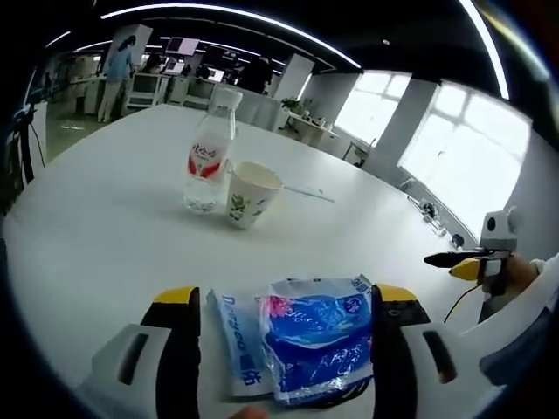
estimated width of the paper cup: 6.3 cm.
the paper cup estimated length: 9.3 cm.
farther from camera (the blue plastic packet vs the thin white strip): The thin white strip.
